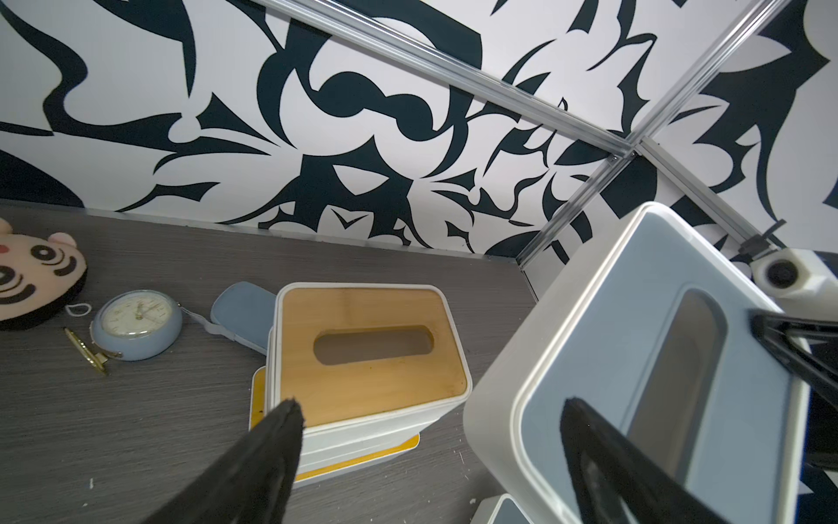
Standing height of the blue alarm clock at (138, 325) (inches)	2.1
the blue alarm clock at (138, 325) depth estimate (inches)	15.2
